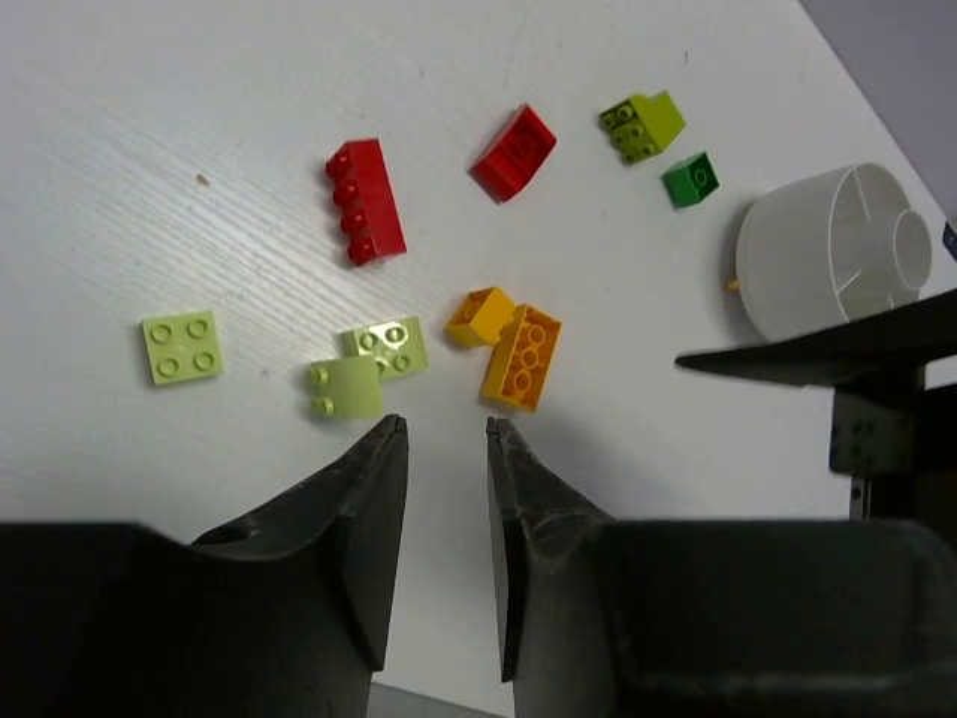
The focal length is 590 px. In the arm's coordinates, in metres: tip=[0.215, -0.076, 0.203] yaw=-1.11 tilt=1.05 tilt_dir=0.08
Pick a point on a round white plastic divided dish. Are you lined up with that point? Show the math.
Round white plastic divided dish: at (835, 243)
Going straight down, the gripper lands at: (260, 410)
Error right in the image ≈ 0.419 m
Error up in the image ≈ 0.129 m
Image right, in the arm's axes = (cos(yaw), sin(yaw)) = (cos(-1.11), sin(-1.11)) = (0.445, -0.896)
Image up, in the arm's axes = (-sin(yaw), cos(yaw)) = (0.896, 0.445)
Move = error right * image right + error up * image up = 0.419 * (0.445, -0.896) + 0.129 * (0.896, 0.445) = (0.302, -0.318) m
Goal = tip + move = (0.215, -0.076) + (0.302, -0.318) = (0.517, -0.394) m
Length of the move = sqrt(0.302^2 + (-0.318)^2) = 0.439 m
Lined up (within 0.02 m)? 0.439 >= 0.02, so no
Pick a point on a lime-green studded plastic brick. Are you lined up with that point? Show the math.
Lime-green studded plastic brick: at (184, 352)
Going straight down, the gripper lands at: (260, 410)
Error right in the image ≈ -0.039 m
Error up in the image ≈ 0.029 m
Image right, in the arm's axes = (cos(yaw), sin(yaw)) = (cos(-1.11), sin(-1.11)) = (0.445, -0.896)
Image up, in the arm's axes = (-sin(yaw), cos(yaw)) = (0.896, 0.445)
Move = error right * image right + error up * image up = -0.039 * (0.445, -0.896) + 0.029 * (0.896, 0.445) = (0.009, 0.048) m
Goal = tip + move = (0.215, -0.076) + (0.009, 0.048) = (0.224, -0.028) m
Length of the move = sqrt(0.009^2 + 0.048^2) = 0.049 m
Lined up (within 0.02 m)? 0.049 >= 0.02, so no
